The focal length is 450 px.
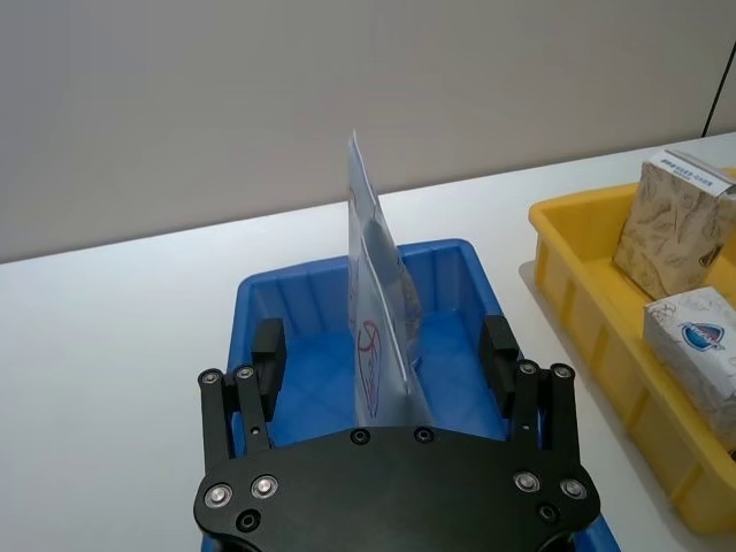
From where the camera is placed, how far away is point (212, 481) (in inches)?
4.09

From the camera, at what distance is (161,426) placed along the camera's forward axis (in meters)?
0.36

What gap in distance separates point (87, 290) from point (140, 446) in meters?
0.22

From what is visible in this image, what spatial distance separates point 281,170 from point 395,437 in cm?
42.6

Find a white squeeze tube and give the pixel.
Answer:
[376,312]

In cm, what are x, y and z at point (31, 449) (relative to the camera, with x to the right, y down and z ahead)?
(-26.8, 13.7, 35.8)

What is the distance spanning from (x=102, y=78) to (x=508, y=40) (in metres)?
0.38

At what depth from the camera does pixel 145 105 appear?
421 mm

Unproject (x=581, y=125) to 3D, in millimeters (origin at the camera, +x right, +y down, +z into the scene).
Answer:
(254, -179, 532)

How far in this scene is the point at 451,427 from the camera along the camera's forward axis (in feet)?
1.08

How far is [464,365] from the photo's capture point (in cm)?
36.7

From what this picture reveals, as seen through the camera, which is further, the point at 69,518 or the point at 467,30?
the point at 467,30

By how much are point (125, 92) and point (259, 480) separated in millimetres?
421

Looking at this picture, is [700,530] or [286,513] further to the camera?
[700,530]

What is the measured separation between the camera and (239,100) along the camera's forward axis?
43.6cm

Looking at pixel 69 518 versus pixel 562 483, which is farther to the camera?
pixel 69 518

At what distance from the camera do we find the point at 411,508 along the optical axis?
0.10 meters

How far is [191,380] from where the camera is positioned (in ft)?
1.29
